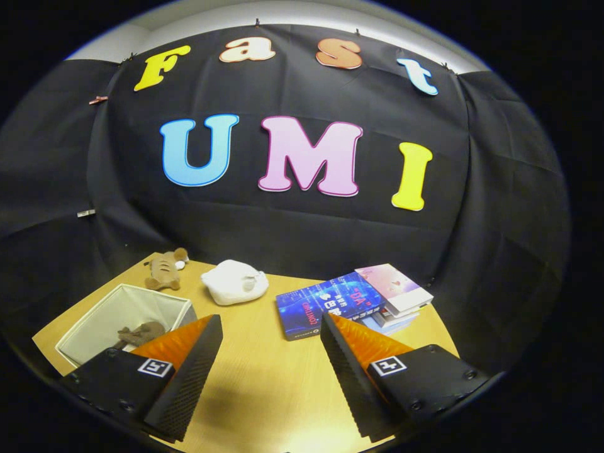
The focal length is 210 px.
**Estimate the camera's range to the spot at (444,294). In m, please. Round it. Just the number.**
0.80

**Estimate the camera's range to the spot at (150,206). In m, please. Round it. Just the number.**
0.76

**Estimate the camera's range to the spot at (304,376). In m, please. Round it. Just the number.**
0.33

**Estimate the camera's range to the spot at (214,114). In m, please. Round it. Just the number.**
0.64

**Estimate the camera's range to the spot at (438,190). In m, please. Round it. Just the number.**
0.76

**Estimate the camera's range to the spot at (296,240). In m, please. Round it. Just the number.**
0.81

